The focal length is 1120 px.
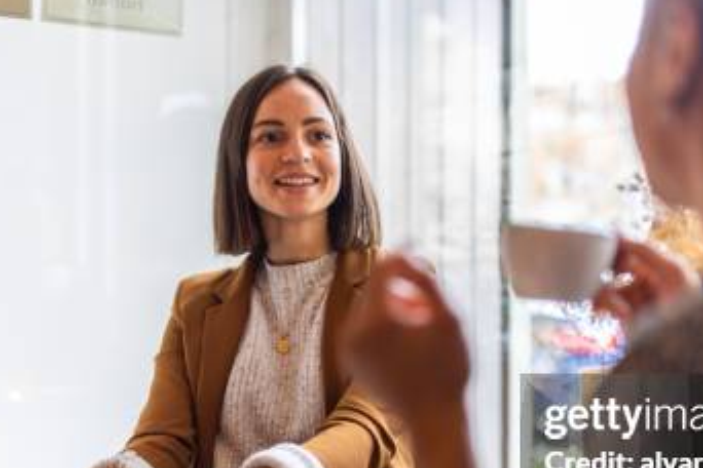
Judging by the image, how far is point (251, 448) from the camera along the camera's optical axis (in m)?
1.87

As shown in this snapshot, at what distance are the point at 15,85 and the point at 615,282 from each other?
6.44 feet

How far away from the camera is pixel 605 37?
8.69ft

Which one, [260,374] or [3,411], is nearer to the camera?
[260,374]

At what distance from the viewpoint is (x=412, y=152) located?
113 inches

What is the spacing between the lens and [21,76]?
2.64 metres

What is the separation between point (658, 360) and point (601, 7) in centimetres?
225

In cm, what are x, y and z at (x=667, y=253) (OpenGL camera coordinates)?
(27, -2, -96)

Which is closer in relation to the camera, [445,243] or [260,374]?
[260,374]

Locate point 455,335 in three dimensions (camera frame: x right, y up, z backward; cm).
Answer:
(6, -6, -70)

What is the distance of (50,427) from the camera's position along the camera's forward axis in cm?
262

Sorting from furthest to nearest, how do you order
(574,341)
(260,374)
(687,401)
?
1. (574,341)
2. (260,374)
3. (687,401)

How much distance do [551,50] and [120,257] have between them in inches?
46.1

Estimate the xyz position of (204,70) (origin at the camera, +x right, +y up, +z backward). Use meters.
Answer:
(-0.37, 0.41, -2.85)

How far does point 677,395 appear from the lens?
584 millimetres

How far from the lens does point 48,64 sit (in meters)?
2.68

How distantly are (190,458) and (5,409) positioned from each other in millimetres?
886

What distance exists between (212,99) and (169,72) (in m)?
0.12

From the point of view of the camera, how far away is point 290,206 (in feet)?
6.62

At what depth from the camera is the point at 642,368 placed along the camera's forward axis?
1.87 ft

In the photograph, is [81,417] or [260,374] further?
[81,417]

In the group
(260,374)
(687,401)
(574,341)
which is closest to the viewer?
(687,401)

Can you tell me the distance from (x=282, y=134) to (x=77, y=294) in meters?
0.86
